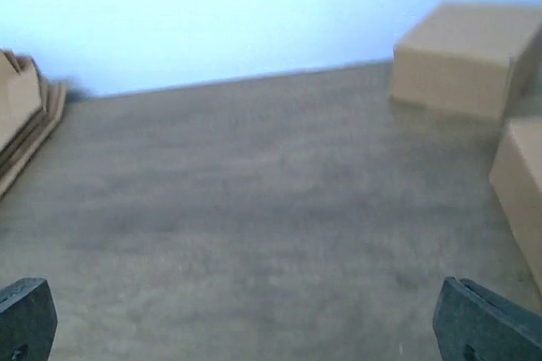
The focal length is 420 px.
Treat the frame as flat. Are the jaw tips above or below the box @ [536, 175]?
below
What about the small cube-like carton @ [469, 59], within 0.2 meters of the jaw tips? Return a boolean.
false
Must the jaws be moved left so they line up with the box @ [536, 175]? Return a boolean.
false
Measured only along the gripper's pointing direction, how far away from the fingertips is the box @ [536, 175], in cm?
15.5
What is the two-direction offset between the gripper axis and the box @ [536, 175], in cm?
right by 17.9 and down by 4.8
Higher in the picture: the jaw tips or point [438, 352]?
the jaw tips
